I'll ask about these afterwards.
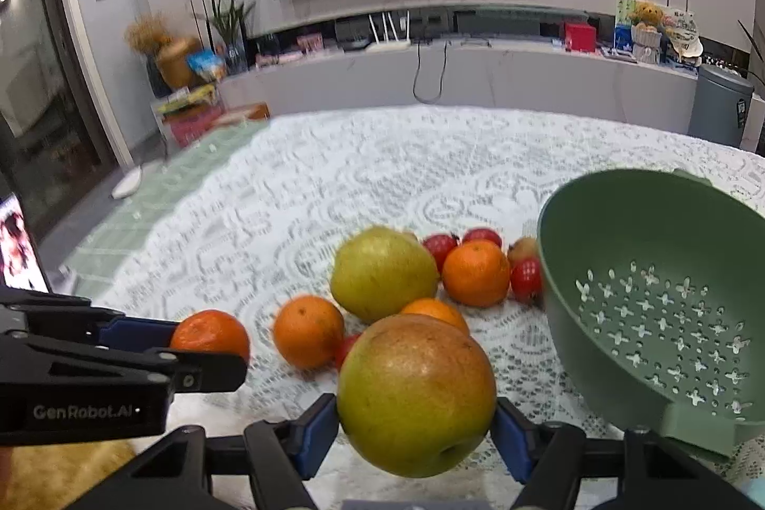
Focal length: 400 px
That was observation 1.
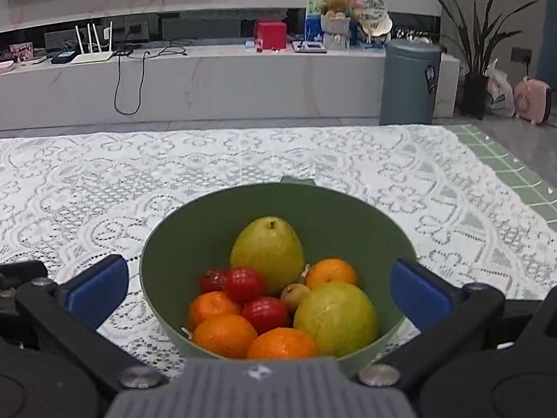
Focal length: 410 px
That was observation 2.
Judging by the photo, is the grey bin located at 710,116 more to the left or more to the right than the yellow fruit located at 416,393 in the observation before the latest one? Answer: right
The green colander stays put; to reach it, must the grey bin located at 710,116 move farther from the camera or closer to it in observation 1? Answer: closer
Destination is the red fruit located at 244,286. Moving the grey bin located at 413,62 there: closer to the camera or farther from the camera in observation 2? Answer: closer
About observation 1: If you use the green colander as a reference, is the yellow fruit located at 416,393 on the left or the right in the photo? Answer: left
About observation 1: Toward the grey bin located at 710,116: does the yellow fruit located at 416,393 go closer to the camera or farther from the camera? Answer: farther
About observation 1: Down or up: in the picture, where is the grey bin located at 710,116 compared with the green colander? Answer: up
